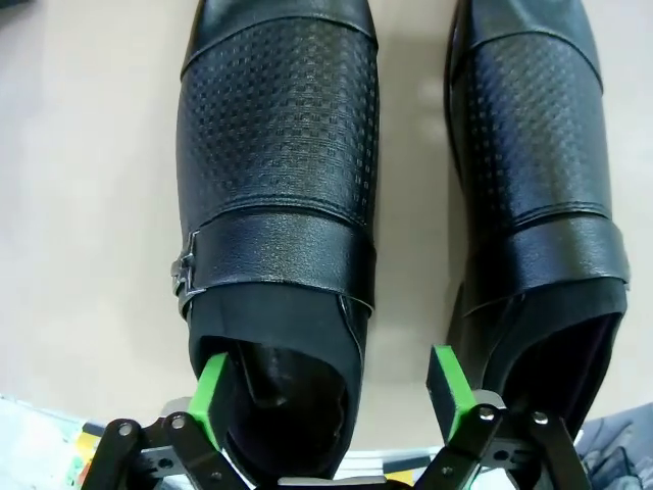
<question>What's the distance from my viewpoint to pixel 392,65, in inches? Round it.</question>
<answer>6 in</answer>
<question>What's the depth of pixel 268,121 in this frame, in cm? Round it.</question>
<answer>12 cm</answer>
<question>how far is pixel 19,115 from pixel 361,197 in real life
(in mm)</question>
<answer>225 mm</answer>
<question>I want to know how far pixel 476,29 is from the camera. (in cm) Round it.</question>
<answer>13 cm</answer>
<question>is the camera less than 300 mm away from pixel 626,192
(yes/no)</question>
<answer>yes</answer>
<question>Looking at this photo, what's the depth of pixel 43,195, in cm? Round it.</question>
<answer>19 cm</answer>
